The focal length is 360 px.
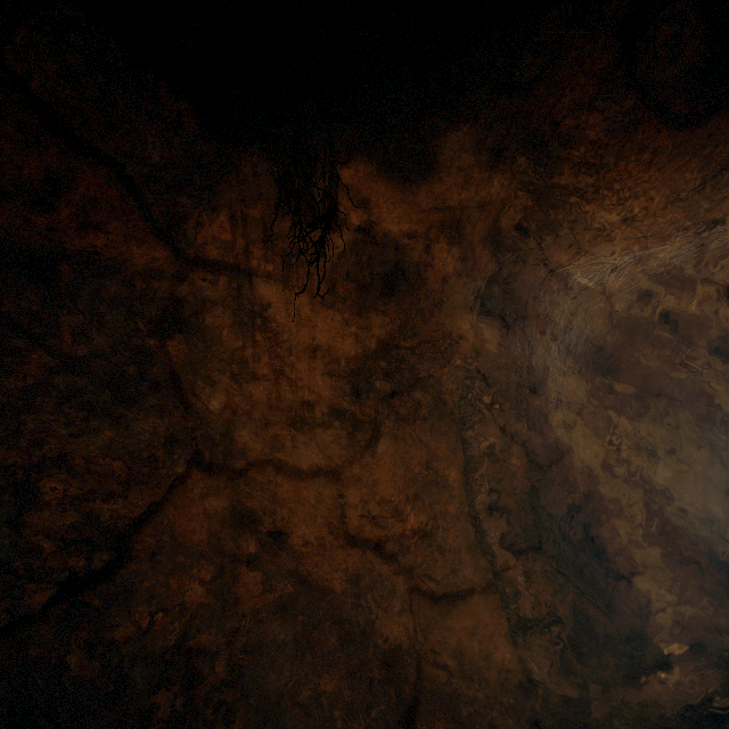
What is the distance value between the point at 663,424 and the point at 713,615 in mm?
3326

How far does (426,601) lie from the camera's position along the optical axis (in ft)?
10.9

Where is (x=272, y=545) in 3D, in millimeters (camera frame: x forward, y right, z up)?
(2836, -713, -1405)

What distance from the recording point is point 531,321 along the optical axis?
15.7 feet

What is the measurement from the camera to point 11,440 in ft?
6.92

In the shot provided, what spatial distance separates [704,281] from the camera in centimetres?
554

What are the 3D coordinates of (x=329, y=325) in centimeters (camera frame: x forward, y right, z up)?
(328, -31, 35)

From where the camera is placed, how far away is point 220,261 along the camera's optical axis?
8.96 feet

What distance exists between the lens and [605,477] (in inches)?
229

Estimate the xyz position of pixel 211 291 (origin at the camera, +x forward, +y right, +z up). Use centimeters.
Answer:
(278, -117, 56)

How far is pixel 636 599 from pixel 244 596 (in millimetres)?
5494

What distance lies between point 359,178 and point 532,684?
5030 mm

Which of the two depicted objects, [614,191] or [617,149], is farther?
[614,191]

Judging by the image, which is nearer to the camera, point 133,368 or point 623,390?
point 133,368

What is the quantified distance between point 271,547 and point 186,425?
1.17m

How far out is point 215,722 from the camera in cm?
229

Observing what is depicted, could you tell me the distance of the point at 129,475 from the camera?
2293mm

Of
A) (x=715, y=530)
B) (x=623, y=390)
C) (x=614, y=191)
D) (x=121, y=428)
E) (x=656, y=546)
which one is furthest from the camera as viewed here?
(x=715, y=530)

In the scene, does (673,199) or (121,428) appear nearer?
(121,428)

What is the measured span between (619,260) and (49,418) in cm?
533

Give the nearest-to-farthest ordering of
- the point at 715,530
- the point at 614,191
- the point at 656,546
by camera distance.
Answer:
1. the point at 614,191
2. the point at 656,546
3. the point at 715,530

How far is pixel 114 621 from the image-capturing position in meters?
2.05

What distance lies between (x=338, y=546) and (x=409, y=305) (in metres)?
2.24
